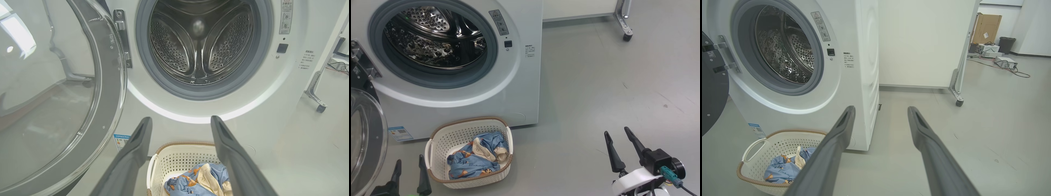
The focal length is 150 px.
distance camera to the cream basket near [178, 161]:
49.8cm.
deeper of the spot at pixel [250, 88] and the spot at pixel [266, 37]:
The spot at pixel [250, 88].
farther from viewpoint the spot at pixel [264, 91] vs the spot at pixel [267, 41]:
The spot at pixel [264, 91].
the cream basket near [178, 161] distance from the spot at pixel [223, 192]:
15.6cm.
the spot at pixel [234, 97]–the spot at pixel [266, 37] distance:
17.4cm.
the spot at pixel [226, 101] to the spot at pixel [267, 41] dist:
18.7cm.
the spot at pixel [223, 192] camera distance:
43.6cm.
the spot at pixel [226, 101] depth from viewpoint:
43.7cm.
